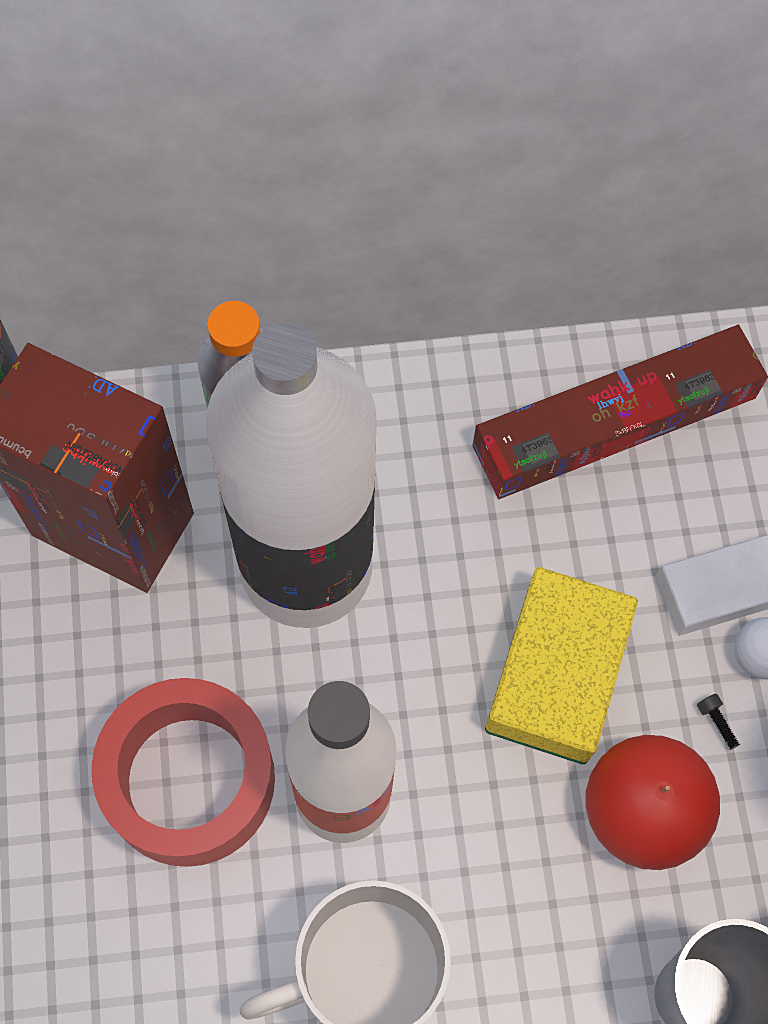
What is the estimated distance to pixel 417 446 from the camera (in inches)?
39.89

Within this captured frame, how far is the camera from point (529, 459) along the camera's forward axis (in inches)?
38.25

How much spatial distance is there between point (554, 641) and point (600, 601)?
40 millimetres

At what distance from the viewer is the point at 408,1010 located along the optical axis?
88.1cm

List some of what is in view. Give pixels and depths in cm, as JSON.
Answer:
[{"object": "sponge", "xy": [562, 666], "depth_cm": 91.8}, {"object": "bottle", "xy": [296, 476], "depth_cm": 73.9}]

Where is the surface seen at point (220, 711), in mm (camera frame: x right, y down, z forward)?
(-99, 121, 898)

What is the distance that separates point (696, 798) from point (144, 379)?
464 mm

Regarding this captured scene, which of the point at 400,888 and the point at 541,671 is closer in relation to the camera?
the point at 400,888

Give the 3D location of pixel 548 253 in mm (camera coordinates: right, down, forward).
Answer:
(147, -232, 1329)

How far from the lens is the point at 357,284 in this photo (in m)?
1.34

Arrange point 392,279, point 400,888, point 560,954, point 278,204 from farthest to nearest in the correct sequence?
point 392,279
point 278,204
point 560,954
point 400,888

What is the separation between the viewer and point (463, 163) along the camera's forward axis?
1.18 meters

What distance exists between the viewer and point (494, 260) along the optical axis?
132.9 centimetres

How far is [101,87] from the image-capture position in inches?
40.81

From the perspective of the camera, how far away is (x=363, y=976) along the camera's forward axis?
34.93 inches

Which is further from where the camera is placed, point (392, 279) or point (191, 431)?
point (392, 279)

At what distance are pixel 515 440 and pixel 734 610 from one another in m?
0.18

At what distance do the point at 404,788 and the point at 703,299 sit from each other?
71.0 centimetres
